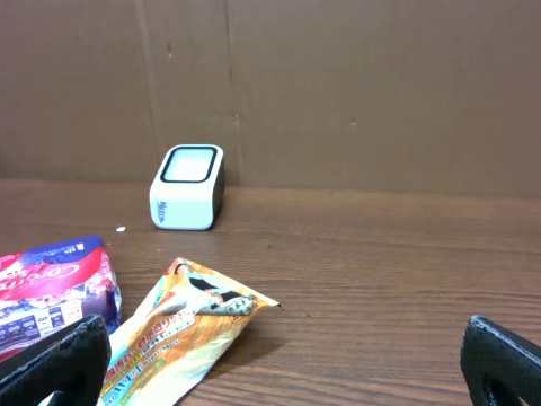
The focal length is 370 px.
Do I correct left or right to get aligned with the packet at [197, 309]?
Left.

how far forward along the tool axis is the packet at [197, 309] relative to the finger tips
The packet at [197, 309] is 161 mm ahead.

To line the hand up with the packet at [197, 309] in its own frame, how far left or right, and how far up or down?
The gripper should go 70 mm left and 131 mm down.

